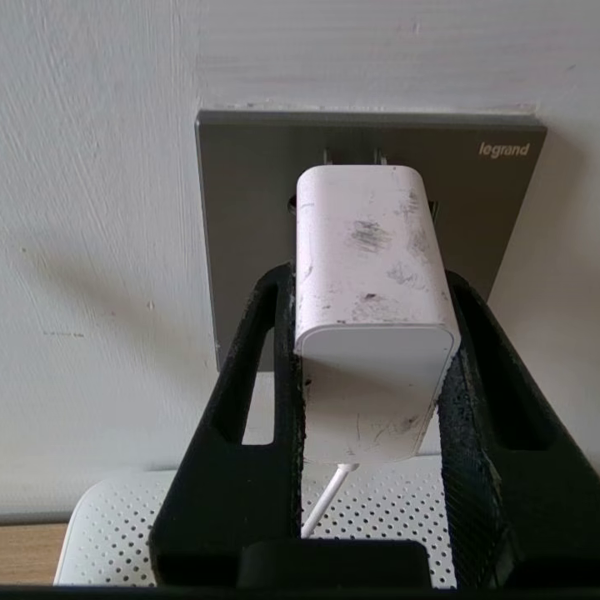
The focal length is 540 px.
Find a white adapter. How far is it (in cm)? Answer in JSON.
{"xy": [367, 249], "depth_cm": 10.7}
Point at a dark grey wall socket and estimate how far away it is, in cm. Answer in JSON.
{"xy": [499, 201], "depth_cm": 14.8}
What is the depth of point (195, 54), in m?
0.124
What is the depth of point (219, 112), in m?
0.129
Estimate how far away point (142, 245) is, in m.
0.158
